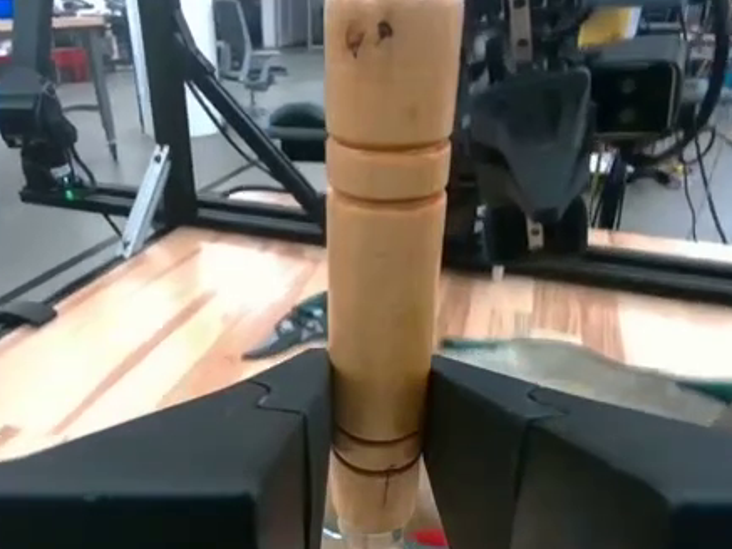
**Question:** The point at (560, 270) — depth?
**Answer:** 0.602 m

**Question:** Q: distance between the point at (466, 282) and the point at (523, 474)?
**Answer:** 0.539 m

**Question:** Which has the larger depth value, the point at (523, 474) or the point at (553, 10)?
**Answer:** the point at (553, 10)

